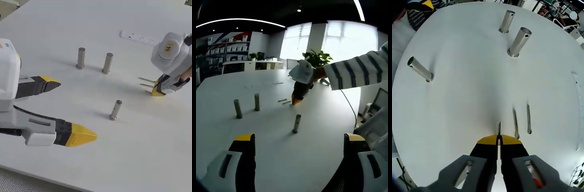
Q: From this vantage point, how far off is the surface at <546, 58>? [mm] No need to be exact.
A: about 164 millimetres
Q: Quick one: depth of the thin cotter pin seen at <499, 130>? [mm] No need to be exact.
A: about 120 millimetres
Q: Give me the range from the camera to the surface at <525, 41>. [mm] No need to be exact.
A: about 107 millimetres
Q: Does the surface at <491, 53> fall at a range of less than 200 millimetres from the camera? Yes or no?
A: yes
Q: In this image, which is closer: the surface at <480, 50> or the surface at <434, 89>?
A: the surface at <434, 89>
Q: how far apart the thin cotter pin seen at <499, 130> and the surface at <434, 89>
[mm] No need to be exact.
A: about 128 millimetres
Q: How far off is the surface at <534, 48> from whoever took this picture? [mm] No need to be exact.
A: about 166 millimetres
